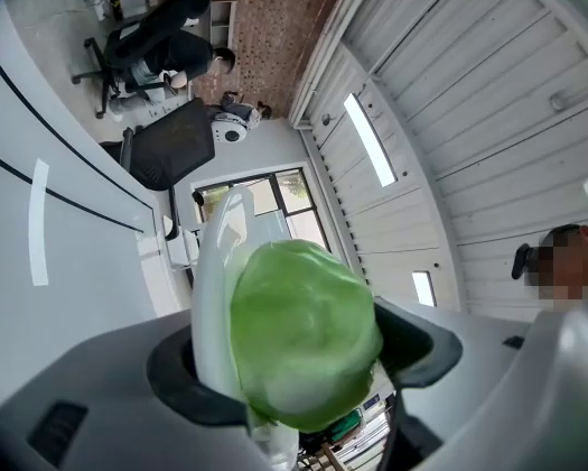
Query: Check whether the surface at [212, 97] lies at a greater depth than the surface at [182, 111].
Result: Yes.
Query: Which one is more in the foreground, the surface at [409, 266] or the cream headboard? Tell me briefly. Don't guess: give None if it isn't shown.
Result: None
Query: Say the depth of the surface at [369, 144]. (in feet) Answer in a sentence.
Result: Relative to the camera, the surface at [369, 144] sits at a depth of 5.2 feet.
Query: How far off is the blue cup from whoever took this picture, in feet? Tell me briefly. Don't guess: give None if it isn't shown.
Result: None
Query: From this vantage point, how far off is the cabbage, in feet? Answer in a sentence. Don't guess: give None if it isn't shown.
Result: Judging by eye, the cabbage is 0.3 feet from the camera.
